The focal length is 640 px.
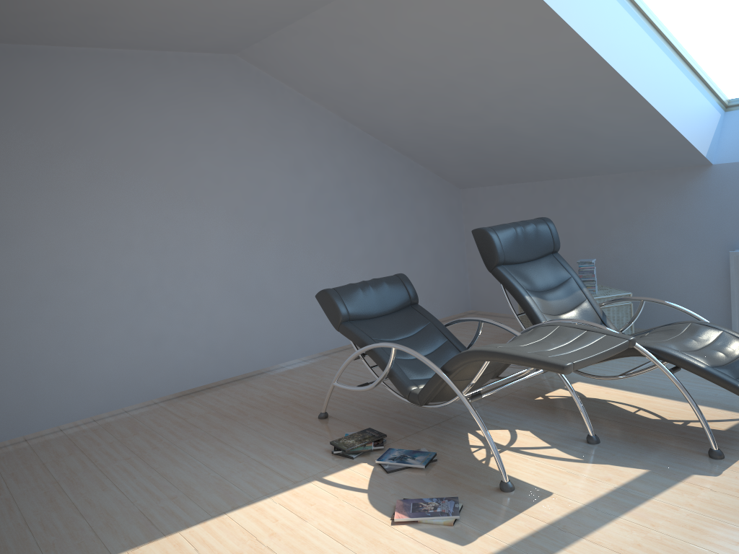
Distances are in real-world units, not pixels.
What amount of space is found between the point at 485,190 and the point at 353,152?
164cm

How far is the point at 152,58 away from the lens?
17.5 feet

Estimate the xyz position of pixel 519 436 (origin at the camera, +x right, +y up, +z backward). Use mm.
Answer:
(926, -980, -3940)

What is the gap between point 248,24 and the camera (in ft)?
15.9

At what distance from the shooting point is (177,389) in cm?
557

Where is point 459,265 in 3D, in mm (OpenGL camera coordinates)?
(1068, 141, -7604)

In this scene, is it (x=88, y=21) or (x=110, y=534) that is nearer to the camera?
(x=110, y=534)

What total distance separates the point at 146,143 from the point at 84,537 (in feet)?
10.6

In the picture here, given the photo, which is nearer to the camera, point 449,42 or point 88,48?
point 449,42

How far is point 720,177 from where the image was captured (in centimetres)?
524

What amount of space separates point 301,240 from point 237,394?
5.43ft

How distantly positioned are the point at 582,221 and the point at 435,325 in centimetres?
262

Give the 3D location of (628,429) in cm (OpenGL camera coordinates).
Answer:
(156, -92, -386)

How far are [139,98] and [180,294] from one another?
1.67 m

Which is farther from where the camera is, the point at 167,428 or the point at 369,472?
the point at 167,428

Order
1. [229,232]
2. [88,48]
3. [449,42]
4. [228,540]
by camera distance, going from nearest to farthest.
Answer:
[228,540]
[449,42]
[88,48]
[229,232]

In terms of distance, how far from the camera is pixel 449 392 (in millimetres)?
3807

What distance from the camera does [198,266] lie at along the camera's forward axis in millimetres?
5642

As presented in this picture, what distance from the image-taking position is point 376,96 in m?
5.79

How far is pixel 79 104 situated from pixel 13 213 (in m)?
0.98

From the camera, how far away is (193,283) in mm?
5620

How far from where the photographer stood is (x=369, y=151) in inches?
265

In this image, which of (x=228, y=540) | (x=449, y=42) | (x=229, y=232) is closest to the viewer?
(x=228, y=540)
